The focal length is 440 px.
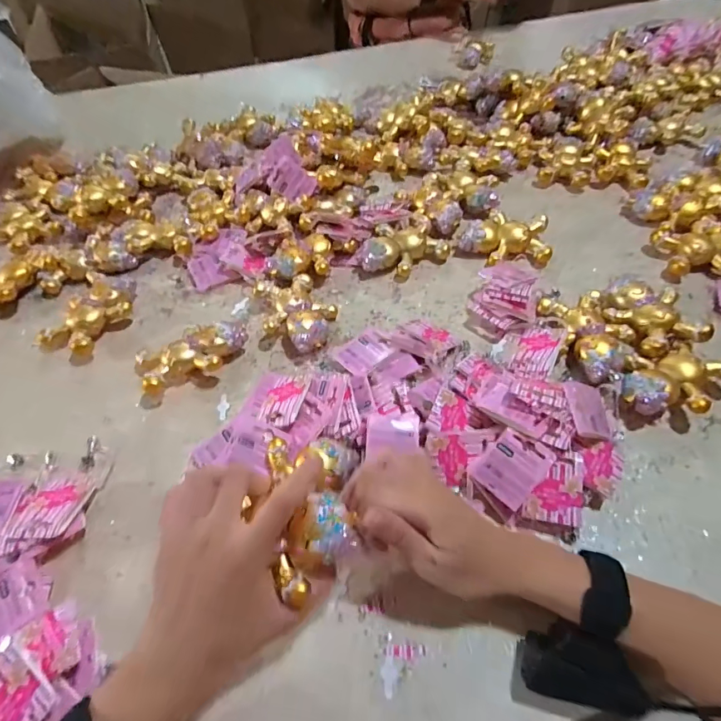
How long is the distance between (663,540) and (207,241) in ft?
1.91

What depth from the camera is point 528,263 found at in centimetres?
53.1

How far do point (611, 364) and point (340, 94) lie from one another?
724mm

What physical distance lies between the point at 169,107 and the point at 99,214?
456 mm

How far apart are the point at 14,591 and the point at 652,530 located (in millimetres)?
505

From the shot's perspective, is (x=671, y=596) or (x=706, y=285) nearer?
(x=671, y=596)

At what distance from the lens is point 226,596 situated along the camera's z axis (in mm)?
270

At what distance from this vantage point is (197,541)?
10.72 inches

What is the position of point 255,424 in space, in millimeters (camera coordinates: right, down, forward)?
(-97, 58, 402)

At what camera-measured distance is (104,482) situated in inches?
15.50

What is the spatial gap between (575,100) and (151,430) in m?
0.79

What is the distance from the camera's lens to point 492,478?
362 millimetres

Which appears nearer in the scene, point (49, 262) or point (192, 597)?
point (192, 597)

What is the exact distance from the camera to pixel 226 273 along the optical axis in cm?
54.2

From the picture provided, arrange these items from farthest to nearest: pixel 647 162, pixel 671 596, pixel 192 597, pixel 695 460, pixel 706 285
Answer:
1. pixel 647 162
2. pixel 706 285
3. pixel 695 460
4. pixel 671 596
5. pixel 192 597

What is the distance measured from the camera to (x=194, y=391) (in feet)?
1.48

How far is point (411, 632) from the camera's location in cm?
32.2

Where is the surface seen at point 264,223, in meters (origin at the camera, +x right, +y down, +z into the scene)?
(-0.130, -0.186, 0.595)

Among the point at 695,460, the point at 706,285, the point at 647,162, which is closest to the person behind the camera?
the point at 695,460

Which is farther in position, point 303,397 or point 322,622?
point 303,397

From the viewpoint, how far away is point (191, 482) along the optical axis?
29.3 cm

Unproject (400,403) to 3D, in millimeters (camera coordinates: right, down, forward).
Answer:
(37, 40, 403)

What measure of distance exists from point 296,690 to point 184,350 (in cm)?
31.1
